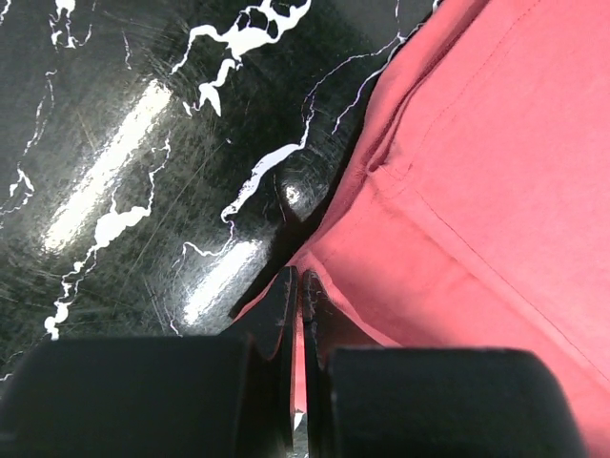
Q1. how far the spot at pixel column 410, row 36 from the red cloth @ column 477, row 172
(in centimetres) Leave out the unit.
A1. 7.3

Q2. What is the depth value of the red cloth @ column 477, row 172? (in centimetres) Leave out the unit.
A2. 18.4

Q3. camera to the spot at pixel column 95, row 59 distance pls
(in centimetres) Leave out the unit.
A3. 14.0

